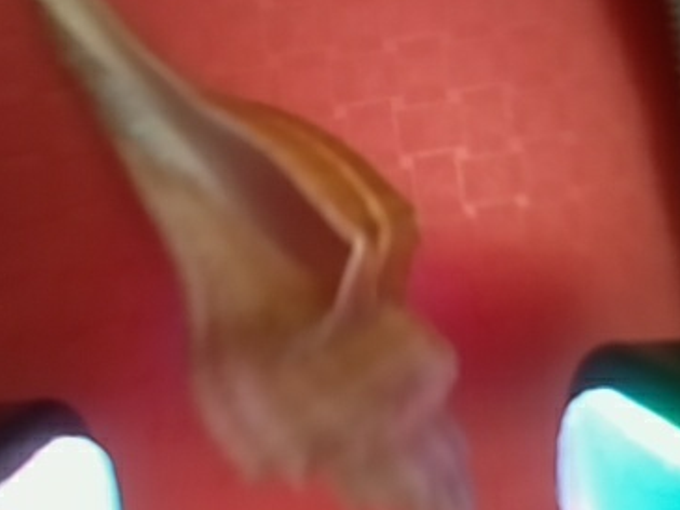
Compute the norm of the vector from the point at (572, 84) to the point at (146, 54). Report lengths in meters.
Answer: 0.061 m
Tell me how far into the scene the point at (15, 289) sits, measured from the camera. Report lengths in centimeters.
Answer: 8.6 cm
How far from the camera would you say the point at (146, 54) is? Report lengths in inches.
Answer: 3.1 in
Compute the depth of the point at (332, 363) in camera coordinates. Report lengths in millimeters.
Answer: 65 mm
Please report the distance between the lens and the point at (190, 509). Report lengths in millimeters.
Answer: 91 mm
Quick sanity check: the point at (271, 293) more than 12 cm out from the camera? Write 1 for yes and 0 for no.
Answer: 0
